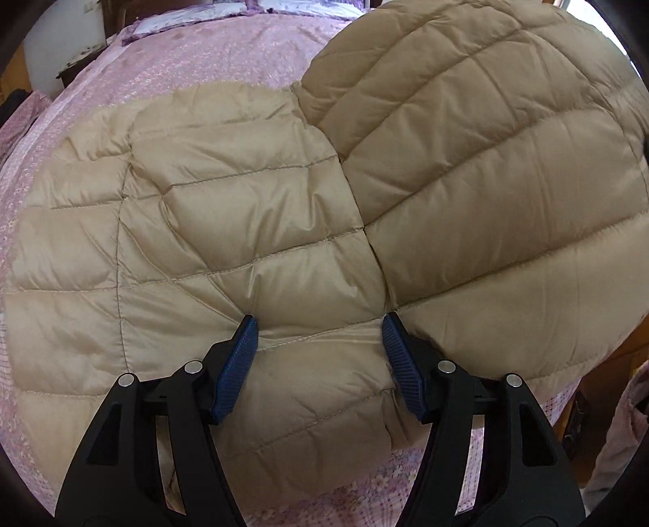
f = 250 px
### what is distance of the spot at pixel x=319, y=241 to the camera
Roughly 12.9 cm.

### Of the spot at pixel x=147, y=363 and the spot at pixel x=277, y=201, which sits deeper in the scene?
The spot at pixel x=277, y=201 is the farther one.

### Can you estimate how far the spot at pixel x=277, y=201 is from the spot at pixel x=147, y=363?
About 10.5 cm.

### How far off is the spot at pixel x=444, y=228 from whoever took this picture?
9.6 cm.

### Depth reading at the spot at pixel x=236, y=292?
The depth is 11.2 cm.

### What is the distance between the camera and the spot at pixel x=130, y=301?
9.4 cm, roughly.

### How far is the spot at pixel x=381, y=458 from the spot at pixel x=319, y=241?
It's about 11.4 cm.

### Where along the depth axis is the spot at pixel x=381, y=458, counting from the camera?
8.3 cm.

